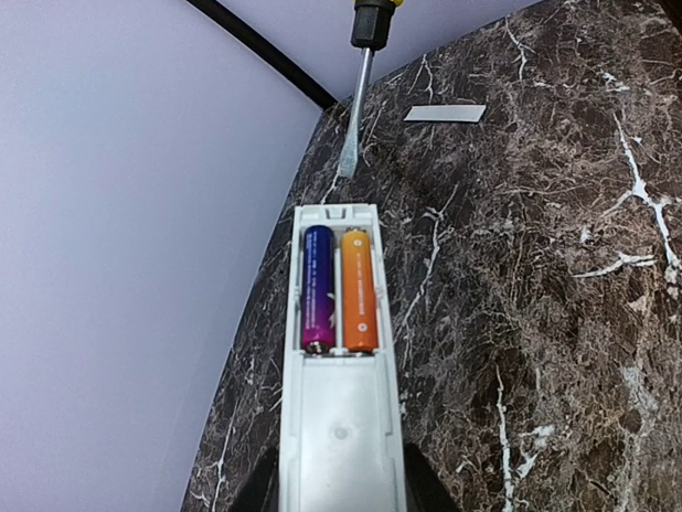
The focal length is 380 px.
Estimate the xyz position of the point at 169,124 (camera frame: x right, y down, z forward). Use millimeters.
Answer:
(-319, -247, 628)

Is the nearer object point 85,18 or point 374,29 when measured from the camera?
point 374,29

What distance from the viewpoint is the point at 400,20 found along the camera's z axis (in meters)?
0.646

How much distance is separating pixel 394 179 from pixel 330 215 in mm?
396

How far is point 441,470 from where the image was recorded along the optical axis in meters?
0.267

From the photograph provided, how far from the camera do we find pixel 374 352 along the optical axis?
0.314ft

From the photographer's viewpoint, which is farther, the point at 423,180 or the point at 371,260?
the point at 423,180

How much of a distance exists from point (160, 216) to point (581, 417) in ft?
2.105

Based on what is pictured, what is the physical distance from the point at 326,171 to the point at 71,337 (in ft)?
1.694

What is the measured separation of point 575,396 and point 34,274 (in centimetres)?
67.1

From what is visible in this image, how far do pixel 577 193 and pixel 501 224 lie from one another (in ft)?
0.270

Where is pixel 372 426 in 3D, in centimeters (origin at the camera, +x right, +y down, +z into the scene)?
(0.7, 3.9, 8.2)

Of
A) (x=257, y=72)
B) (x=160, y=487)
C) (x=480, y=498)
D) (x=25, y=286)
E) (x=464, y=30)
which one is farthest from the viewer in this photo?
(x=257, y=72)

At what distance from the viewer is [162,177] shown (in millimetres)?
609

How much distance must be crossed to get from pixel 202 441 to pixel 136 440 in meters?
0.113

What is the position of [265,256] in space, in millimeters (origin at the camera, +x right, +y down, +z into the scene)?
(-138, 1, 684)

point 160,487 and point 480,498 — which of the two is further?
point 160,487

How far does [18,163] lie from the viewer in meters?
0.433

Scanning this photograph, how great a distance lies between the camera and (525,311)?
28.8 centimetres

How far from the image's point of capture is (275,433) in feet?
1.411

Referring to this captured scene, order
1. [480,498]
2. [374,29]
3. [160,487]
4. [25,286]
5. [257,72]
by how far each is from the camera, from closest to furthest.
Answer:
[374,29]
[480,498]
[25,286]
[160,487]
[257,72]

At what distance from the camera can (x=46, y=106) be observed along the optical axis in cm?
46.8

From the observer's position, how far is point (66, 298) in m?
0.473
